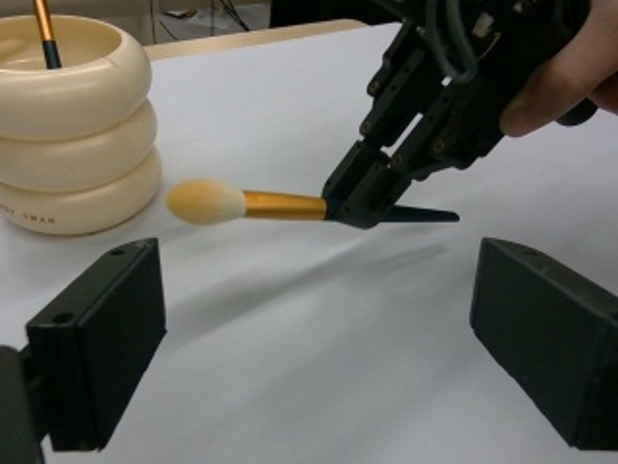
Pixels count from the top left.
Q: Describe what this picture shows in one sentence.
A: A black gripper holds a makeup brush with a pale, fluffy head over a white surface, with a cream ringed cup off to the left.
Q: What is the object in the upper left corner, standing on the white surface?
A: A cream ringed cup
Q: In this picture, how far from the camera is the brush at (263,203)? Round it.
A: 21 cm
Q: In terms of depth, which comes first from the camera: the holder at (47,124) or pixel (263,182)?
A: the holder at (47,124)
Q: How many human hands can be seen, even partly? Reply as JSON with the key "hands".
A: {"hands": 1}
